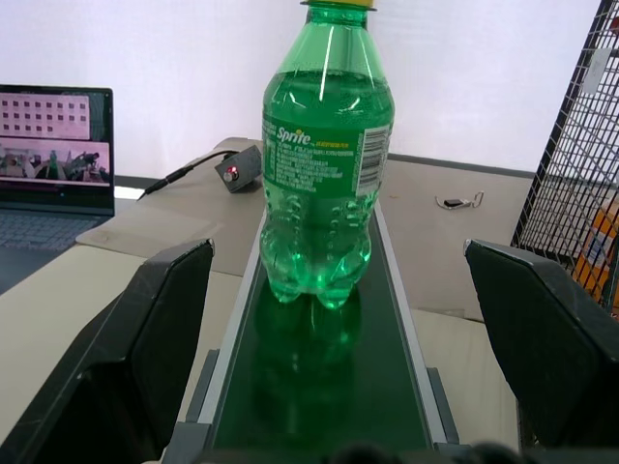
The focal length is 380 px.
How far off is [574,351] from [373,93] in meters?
0.14

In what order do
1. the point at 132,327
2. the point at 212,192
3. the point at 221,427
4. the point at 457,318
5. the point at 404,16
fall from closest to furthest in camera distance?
the point at 132,327
the point at 221,427
the point at 457,318
the point at 212,192
the point at 404,16

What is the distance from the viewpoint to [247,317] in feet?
0.69

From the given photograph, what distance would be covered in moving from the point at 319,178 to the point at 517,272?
0.11 m

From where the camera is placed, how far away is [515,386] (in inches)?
3.16

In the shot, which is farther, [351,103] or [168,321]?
[351,103]

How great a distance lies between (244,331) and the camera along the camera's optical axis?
0.20m

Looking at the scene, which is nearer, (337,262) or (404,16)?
(337,262)

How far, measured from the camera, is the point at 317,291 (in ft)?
0.70

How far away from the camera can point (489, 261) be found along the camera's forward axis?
0.09 m

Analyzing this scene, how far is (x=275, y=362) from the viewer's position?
0.598 feet

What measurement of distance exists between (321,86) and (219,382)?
5.49 inches

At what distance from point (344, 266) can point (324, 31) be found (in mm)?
117

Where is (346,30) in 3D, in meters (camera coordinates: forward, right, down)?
(0.171, 0.017, -0.091)

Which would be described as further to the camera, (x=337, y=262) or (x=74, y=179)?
(x=74, y=179)

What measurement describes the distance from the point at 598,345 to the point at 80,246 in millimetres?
419

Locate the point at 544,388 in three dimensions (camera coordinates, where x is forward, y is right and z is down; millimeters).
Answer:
(71, 44, 29)

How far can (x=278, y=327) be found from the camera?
20.3cm

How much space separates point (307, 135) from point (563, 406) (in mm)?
137

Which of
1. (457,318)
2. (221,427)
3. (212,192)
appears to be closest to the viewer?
(221,427)

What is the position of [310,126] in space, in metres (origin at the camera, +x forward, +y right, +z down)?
(0.170, 0.001, -0.047)

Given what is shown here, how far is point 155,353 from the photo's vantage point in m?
0.07

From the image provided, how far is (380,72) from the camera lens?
6.94 inches
